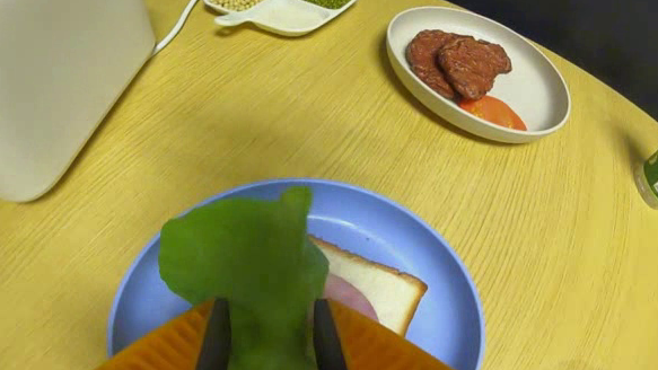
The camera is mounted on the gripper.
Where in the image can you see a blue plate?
<387, 209>
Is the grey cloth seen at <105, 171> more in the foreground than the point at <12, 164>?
There isn't a grey cloth in this view.
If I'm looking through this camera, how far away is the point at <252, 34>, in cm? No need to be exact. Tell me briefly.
Its depth is about 34 centimeters.
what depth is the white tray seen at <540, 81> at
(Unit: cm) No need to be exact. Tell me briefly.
The depth is 34 centimeters.
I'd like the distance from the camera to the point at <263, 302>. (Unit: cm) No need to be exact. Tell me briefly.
About 14 centimeters.
